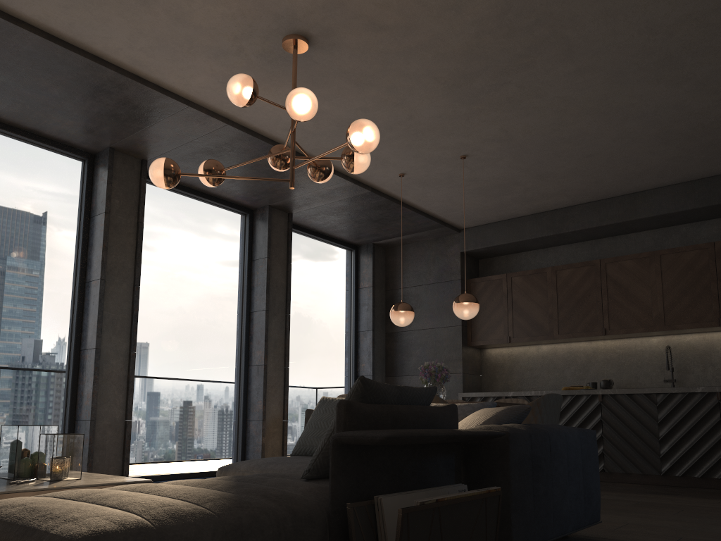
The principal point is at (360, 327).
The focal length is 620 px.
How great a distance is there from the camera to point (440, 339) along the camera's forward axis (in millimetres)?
7995

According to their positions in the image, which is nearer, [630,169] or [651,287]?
[630,169]

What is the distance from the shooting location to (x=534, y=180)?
637 centimetres

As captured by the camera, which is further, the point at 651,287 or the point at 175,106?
the point at 651,287

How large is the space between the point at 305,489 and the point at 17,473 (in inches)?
64.5

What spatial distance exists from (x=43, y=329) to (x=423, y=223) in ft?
14.4

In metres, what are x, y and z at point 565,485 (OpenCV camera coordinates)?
(0.99, 0.76, 3.00)

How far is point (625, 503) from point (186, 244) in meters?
4.73

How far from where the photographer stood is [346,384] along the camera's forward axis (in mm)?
8236

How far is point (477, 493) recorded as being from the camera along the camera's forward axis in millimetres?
2258

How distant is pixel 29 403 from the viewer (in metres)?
5.09

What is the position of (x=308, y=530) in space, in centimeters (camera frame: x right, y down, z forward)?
(-17, 66, 202)

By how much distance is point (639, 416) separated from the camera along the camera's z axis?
631 cm

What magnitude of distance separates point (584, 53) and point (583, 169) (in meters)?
2.04

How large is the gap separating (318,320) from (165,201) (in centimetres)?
248

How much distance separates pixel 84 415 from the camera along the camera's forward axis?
17.2 ft

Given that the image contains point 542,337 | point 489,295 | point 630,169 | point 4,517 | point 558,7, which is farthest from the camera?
point 489,295

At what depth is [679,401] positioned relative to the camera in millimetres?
6078

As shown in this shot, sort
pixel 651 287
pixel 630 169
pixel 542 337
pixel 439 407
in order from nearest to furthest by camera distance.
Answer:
pixel 439 407, pixel 630 169, pixel 651 287, pixel 542 337

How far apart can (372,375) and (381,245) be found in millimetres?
1818

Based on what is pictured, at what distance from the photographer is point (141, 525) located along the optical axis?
1.63 m

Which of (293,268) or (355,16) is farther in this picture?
(293,268)

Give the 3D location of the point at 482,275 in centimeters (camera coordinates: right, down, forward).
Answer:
(163, -70, 827)
